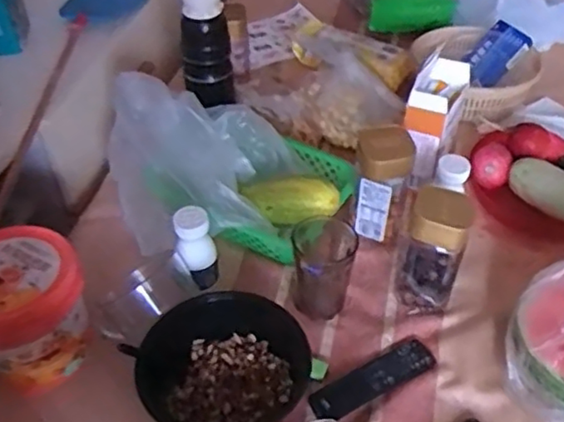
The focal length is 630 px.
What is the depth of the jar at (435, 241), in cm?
72.4
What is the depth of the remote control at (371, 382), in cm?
67.5
